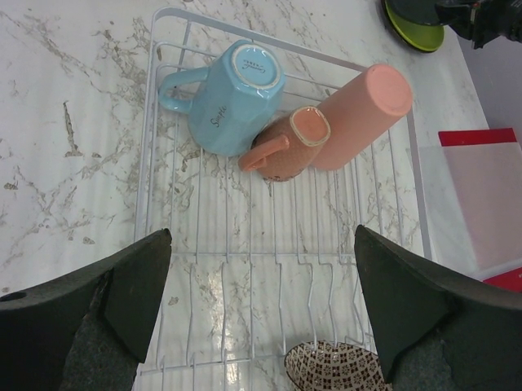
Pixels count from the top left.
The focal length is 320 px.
[request] How far forward must the end effector still travel before its fingertips come level with the light blue cup?
[A] 10 centimetres
[B] 6 centimetres
[C] 17 centimetres
[reply] [C]
[request] How far must I translate sideways so my jaws align with the light blue cup?
[A] left by 2 centimetres
[B] right by 2 centimetres
[reply] [A]
